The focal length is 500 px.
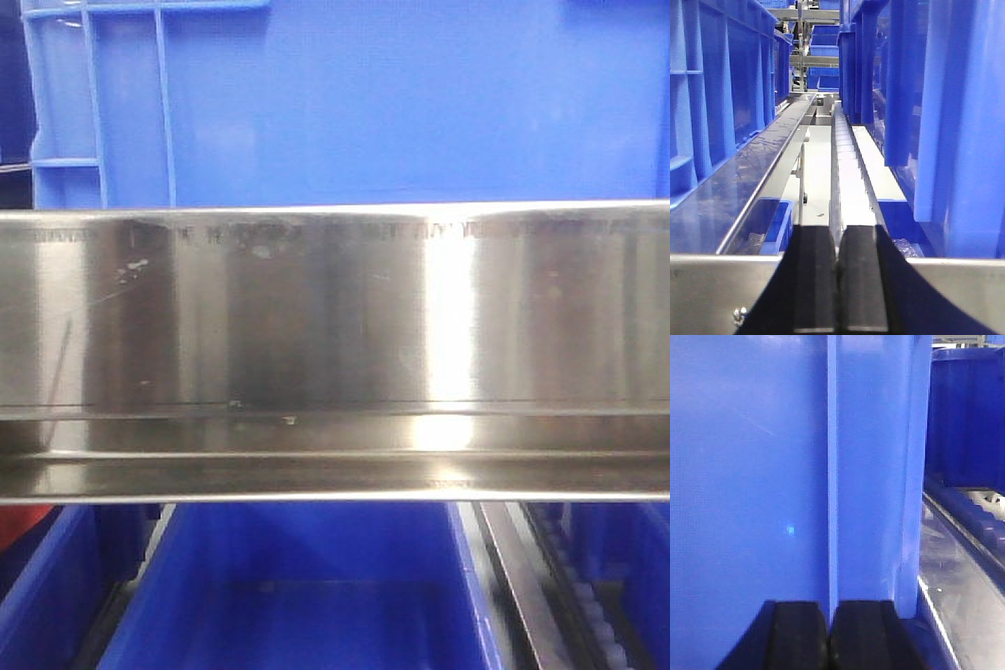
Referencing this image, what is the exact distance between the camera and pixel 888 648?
9.0cm

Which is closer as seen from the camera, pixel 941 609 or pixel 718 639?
pixel 718 639

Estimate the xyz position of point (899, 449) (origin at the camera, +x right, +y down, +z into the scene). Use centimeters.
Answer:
(2.4, -2.1, 19.7)

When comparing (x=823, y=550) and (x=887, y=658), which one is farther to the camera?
(x=823, y=550)

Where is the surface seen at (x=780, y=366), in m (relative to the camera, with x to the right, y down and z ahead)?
(-0.019, -0.047, 0.172)

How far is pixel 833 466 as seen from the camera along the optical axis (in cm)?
16.7

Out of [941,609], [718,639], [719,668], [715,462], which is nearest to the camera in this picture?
[719,668]

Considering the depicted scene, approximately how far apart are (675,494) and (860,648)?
0.11 metres

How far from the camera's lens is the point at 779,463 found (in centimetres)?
18.4

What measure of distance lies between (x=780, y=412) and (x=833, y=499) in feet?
0.12

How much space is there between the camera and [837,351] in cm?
16.1

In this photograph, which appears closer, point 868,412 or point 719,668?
point 719,668

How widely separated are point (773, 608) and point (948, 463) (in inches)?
22.57

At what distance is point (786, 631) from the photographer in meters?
0.10

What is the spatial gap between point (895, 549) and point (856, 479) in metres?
0.04

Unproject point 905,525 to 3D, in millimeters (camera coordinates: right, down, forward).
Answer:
(28, 9, 211)

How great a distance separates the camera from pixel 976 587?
0.956 feet

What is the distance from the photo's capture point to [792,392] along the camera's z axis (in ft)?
0.57

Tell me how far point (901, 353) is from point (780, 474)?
0.206 feet

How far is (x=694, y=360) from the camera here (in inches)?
6.71

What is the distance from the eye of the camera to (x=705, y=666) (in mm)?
216

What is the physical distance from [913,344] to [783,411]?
57 mm

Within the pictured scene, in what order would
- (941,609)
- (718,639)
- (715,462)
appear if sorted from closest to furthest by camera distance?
(715,462), (718,639), (941,609)
